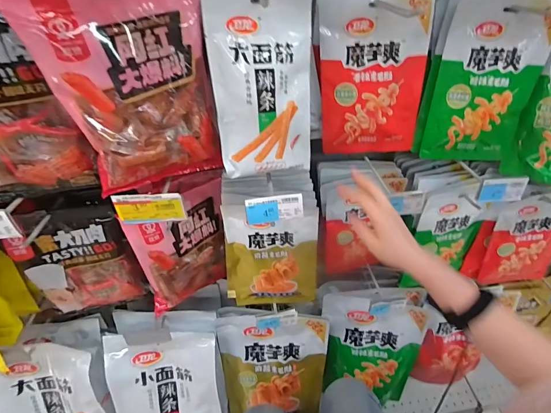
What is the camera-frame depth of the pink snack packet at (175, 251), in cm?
61.7
